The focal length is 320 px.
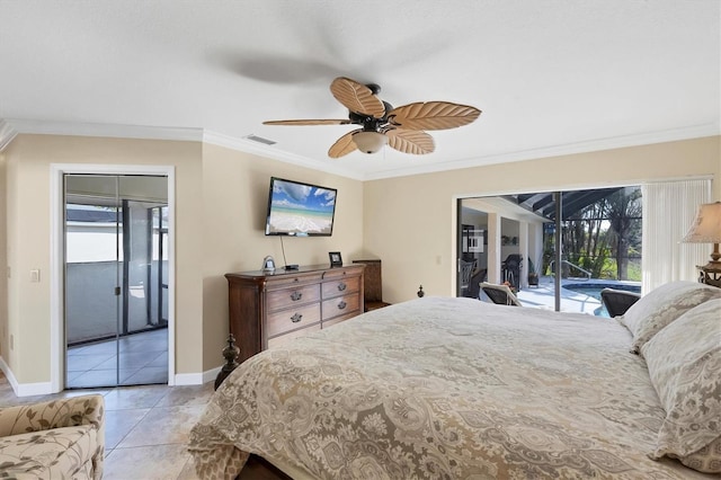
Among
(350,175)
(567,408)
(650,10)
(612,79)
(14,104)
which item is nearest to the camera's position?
(567,408)

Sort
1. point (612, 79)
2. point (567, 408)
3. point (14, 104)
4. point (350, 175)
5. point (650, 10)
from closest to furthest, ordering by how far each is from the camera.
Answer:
point (567, 408) < point (650, 10) < point (612, 79) < point (14, 104) < point (350, 175)

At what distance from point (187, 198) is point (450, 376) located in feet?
9.47

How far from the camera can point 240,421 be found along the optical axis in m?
1.42

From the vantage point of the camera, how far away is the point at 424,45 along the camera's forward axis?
1.69 m

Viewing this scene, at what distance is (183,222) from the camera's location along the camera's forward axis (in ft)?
10.1

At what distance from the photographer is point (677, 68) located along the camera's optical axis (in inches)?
74.2

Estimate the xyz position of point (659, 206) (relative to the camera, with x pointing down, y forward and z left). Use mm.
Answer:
(-317, 3045, -2852)

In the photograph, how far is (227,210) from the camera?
11.0ft

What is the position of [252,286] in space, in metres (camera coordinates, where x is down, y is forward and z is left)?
(0.45, 3.06, 1.03)

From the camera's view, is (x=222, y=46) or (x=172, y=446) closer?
(x=222, y=46)

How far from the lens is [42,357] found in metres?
2.89

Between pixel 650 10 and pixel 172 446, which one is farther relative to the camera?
pixel 172 446

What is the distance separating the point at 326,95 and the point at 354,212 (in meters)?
2.79

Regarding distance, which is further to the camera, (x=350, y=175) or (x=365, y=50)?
(x=350, y=175)

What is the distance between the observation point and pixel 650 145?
3086 millimetres

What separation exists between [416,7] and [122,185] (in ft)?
10.4

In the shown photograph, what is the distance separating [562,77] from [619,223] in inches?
96.8

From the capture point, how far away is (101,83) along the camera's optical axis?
2.11m

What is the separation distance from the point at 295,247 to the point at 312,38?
9.10ft

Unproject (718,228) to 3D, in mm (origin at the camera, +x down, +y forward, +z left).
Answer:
(-79, 2137, -2393)

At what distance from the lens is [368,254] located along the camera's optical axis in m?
5.11

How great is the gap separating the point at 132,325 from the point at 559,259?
191 inches
